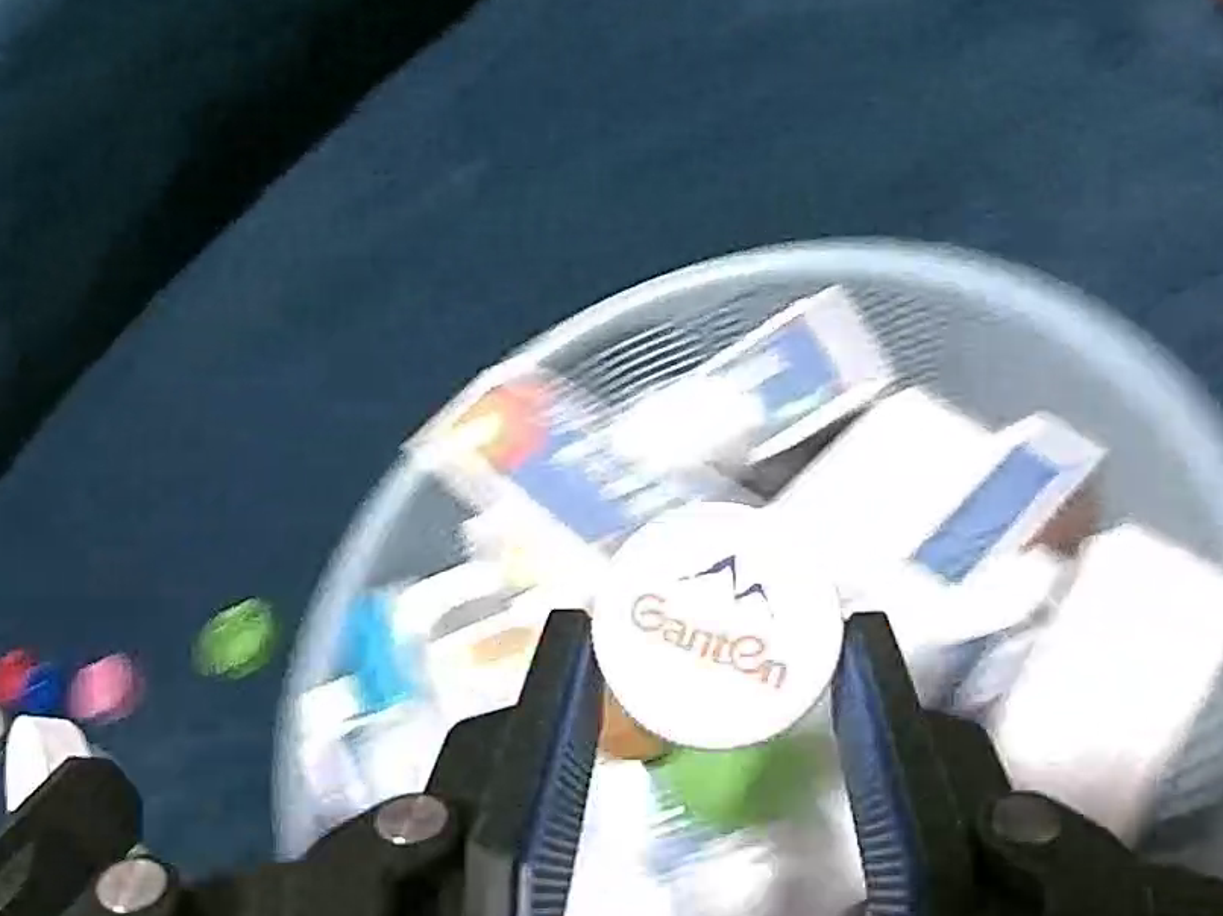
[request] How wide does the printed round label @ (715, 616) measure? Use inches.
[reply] About 1.2 in.
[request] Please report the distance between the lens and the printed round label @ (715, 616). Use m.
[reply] Depth: 0.115 m.
